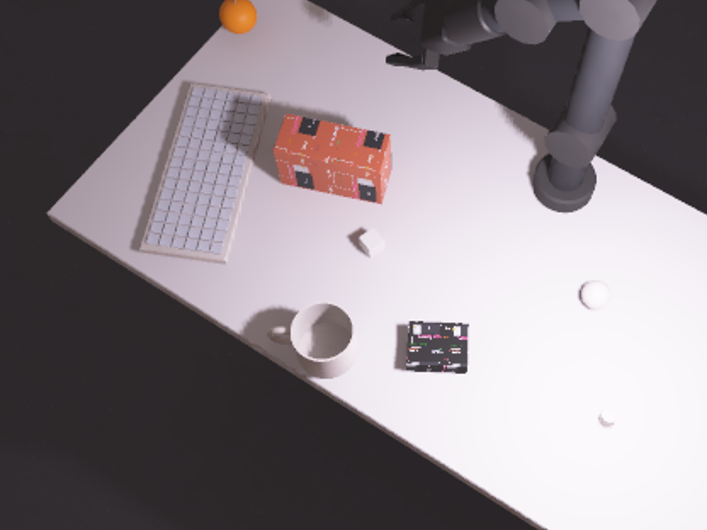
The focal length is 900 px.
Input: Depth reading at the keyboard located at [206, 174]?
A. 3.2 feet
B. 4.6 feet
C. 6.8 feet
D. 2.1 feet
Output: B. 4.6 feet
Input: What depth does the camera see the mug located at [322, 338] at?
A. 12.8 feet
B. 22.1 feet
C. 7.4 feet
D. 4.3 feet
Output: D. 4.3 feet
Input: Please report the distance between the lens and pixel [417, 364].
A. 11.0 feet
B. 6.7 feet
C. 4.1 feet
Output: C. 4.1 feet
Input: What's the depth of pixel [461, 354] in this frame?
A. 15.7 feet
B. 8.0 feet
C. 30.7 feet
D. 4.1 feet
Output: D. 4.1 feet
